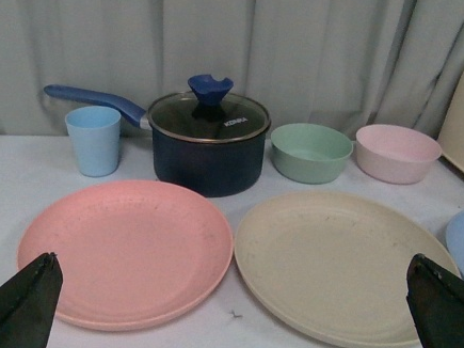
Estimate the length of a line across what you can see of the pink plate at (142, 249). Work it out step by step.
True span ≈ 22.1 cm
Edges: (18, 255), (232, 255)
Apparent span = 232 - 18 = 214 px
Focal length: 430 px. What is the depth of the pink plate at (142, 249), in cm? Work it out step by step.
Distance = focal length × true span / apparent span = 430 × 22.1 / 214 = 44.4 cm
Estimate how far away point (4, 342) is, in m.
0.076
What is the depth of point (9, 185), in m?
0.596
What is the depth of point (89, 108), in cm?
62.0
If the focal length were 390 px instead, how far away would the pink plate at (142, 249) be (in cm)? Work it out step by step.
Distance = focal length × true span / apparent span = 390 × 22.1 / 214 = 40.3 cm
